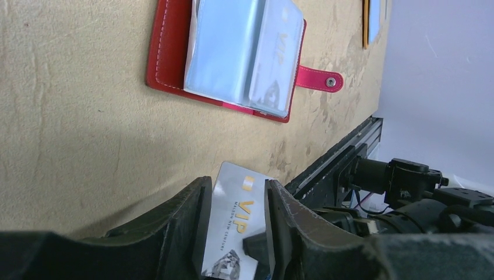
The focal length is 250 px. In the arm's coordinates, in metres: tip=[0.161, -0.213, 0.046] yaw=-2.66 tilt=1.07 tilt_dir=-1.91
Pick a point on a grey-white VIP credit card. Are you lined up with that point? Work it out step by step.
Grey-white VIP credit card: pixel (239, 216)
Spot straight below the gripper: (192, 169)
Error right in the image ≈ 0.052 m
Error up in the image ≈ -0.056 m
Image right, in the arm's axes = (cos(yaw), sin(yaw)) = (cos(-2.66), sin(-2.66)) = (-0.886, -0.463)
Image up, in the arm's axes = (-sin(yaw), cos(yaw)) = (0.463, -0.886)
Move = error right × image right + error up × image up = 0.052 × (-0.886, -0.463) + (-0.056) × (0.463, -0.886) = (-0.072, 0.026) m
Goal = tip + move = (0.161, -0.213) + (-0.072, 0.026) = (0.089, -0.187) m
Distance to move = √((-0.072)² + 0.026²) = 0.077 m
Lined up (within 0.02 m)? 0.077 ≥ 0.02, so no
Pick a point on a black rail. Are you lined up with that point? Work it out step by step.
Black rail: pixel (332, 163)
Spot straight below the gripper: (192, 169)
Error right in the image ≈ 0.318 m
Error up in the image ≈ -0.070 m (as if seen from straight overhead; perspective puts the point's pixel above the landing spot)
Image right, in the arm's axes = (cos(yaw), sin(yaw)) = (cos(-2.66), sin(-2.66)) = (-0.886, -0.463)
Image up, in the arm's axes = (-sin(yaw), cos(yaw)) = (0.463, -0.886)
Move = error right × image right + error up × image up = 0.318 × (-0.886, -0.463) + (-0.070) × (0.463, -0.886) = (-0.314, -0.085) m
Goal = tip + move = (0.161, -0.213) + (-0.314, -0.085) = (-0.153, -0.298) m
Distance to move = √((-0.314)² + (-0.085)²) = 0.325 m
Lined up (within 0.02 m)? 0.325 ≥ 0.02, so no
